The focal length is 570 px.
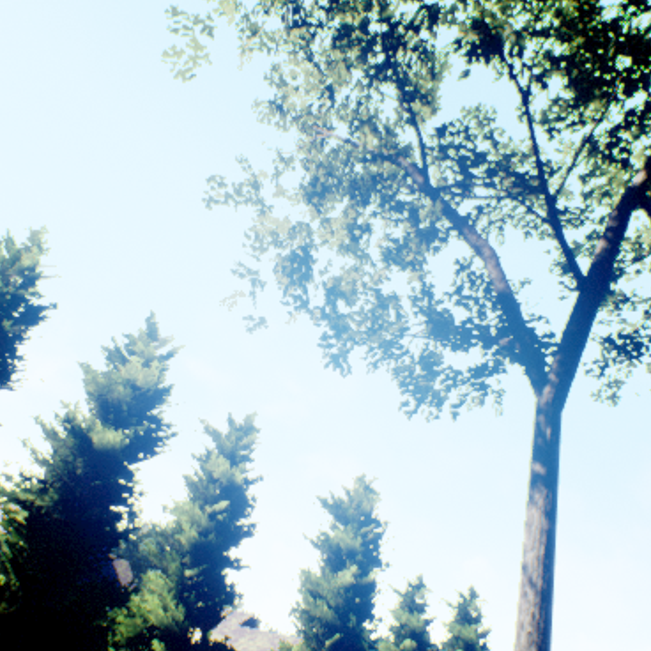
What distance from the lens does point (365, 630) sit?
2538 cm

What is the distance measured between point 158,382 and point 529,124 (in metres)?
13.0

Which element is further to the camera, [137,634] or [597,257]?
[137,634]

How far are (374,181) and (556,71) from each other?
4.72 metres

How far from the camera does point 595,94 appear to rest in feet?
46.3

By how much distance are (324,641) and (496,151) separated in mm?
22903

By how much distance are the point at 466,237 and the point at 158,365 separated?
398 inches

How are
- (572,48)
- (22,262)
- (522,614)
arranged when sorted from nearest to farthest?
(522,614)
(572,48)
(22,262)

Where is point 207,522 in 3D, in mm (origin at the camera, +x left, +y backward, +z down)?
(4538, -20935, 7571)

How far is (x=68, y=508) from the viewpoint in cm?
1590

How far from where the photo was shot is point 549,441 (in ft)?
34.8

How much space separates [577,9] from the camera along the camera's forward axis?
1273 cm

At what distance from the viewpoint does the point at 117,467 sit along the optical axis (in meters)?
16.6

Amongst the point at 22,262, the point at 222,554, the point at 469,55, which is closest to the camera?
the point at 469,55

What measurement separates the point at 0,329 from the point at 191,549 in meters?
10.9

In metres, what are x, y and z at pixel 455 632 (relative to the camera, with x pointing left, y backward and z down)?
(-8.47, -37.24, 20.41)

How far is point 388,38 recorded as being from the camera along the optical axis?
13850mm

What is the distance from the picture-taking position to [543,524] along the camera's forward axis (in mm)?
9793

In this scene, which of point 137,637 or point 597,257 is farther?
point 137,637

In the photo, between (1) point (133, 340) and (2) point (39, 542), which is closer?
(2) point (39, 542)

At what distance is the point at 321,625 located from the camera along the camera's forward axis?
85.3ft

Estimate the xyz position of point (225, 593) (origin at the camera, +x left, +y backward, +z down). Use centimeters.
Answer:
(387, -2091, 1030)

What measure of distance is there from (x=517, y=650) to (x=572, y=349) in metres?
5.53
